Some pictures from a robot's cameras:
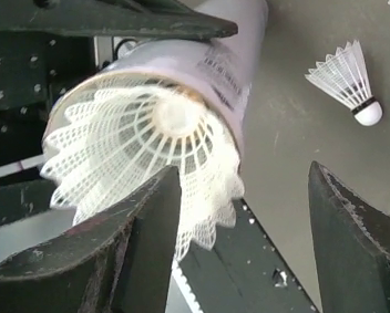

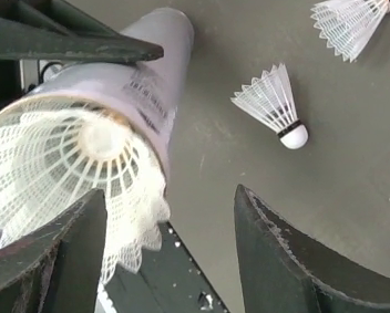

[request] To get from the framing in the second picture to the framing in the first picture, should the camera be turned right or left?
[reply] left
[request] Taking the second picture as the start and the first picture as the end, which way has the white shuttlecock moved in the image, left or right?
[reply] right
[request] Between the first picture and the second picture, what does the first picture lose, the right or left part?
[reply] right
